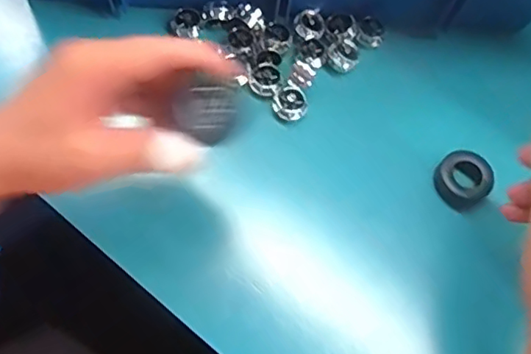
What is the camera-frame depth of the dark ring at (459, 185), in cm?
39.0
